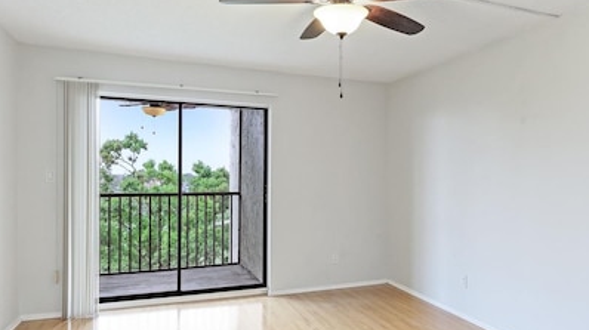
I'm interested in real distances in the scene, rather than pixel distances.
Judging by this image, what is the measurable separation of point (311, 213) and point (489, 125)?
222 cm

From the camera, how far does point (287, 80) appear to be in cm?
501

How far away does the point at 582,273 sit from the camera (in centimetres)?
277

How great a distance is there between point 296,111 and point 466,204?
214cm

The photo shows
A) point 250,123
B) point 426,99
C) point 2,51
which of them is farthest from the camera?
point 250,123

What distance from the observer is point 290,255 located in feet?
16.3

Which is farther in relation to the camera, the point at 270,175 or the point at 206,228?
the point at 206,228

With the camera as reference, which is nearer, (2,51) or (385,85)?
(2,51)

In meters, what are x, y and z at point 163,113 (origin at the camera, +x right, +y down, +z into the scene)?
(-1.44, -0.58, 5.23)

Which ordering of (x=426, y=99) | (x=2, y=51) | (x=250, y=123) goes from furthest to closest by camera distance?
(x=250, y=123) > (x=426, y=99) > (x=2, y=51)

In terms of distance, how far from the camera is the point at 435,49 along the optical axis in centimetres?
387

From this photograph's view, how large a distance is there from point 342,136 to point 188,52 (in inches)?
75.9

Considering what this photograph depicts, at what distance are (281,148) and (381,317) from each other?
208 centimetres

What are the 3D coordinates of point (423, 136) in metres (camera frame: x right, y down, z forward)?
(1.40, -0.30, 4.62)

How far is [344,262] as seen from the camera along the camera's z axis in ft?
17.0

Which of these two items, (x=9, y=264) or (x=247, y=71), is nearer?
(x=9, y=264)

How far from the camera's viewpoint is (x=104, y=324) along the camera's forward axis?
408 centimetres

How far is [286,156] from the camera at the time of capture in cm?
499

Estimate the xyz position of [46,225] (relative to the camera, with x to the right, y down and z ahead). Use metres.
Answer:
(-2.21, 0.56, 4.33)

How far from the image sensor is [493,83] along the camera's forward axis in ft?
11.9

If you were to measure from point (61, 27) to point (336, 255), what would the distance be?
3.42 meters

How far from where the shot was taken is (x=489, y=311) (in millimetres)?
3593

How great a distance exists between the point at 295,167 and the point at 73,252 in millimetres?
2268
